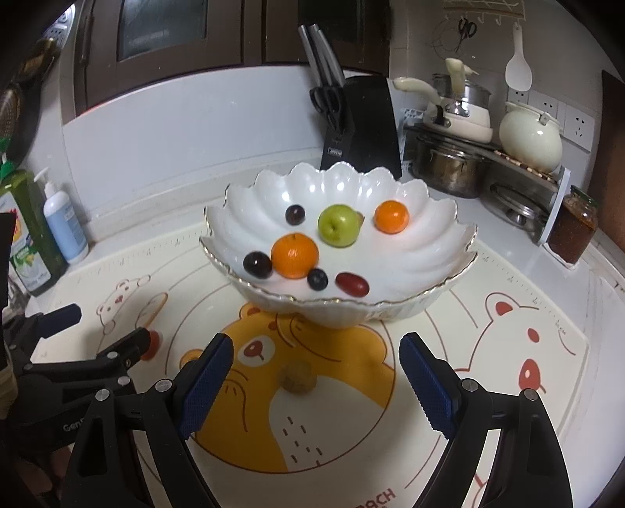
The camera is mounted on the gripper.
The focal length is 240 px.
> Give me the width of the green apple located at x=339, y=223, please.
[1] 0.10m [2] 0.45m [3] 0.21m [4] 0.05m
4
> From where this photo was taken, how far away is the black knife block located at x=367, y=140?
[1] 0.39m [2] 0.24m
1
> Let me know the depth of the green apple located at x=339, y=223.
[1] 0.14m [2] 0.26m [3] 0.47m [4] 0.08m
2
